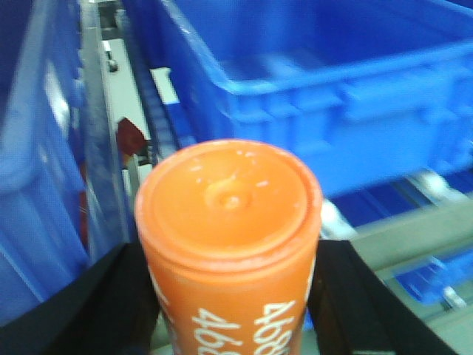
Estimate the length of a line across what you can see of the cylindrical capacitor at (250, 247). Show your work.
Real size ≈ 4.1 cm
Edge pixels: (143, 247), (317, 247)
Size in the image = 317 − 143 = 174 px
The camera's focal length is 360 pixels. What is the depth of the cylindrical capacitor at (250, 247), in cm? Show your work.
Depth = focal length × real size / size in the image = 360 × 4.1 / 174 = 8.5 cm
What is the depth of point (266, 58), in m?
0.724
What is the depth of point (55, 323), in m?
0.072
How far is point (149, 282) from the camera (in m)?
0.097
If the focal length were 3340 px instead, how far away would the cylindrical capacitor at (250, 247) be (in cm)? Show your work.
Depth = focal length × real size / size in the image = 3340 × 4.1 / 174 = 78.7 cm
